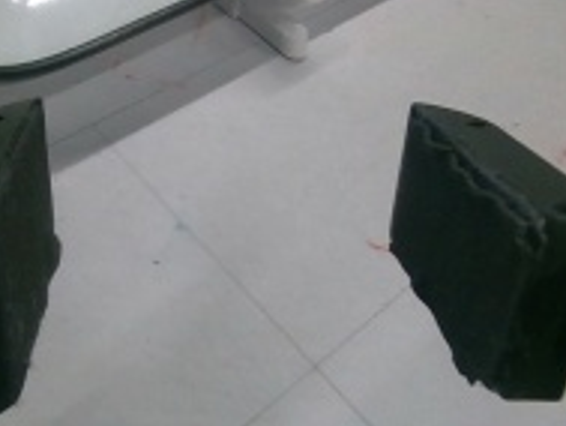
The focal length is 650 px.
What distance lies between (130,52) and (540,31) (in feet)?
0.516

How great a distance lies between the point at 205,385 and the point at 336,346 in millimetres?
35

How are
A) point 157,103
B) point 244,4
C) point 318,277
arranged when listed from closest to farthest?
point 318,277
point 157,103
point 244,4

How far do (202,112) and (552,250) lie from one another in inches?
5.23

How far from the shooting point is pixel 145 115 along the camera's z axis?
19.2 centimetres

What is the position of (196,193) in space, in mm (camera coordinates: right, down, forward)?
(-25, -5, 180)

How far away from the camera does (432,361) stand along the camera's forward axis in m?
0.169

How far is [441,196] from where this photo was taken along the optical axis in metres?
0.104

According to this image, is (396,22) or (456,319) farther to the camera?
(396,22)

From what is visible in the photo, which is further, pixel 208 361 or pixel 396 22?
pixel 396 22

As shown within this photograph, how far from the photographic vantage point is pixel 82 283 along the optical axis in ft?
0.512

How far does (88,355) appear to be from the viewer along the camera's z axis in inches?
5.74

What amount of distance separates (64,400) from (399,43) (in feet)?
0.553

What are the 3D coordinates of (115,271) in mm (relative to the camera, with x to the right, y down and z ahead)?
(-43, 15, 160)

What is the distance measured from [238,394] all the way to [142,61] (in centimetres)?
11.2

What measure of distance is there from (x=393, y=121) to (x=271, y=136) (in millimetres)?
43

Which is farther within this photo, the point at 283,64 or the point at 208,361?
the point at 283,64

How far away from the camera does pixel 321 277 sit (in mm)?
175

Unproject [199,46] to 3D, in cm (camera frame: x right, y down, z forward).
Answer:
(-2.9, -5.6, 21.6)

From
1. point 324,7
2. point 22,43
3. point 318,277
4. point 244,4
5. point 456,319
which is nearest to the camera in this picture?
point 456,319

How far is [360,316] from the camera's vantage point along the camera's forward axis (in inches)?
6.73

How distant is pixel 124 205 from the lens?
0.172 meters

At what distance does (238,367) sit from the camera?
0.154 metres
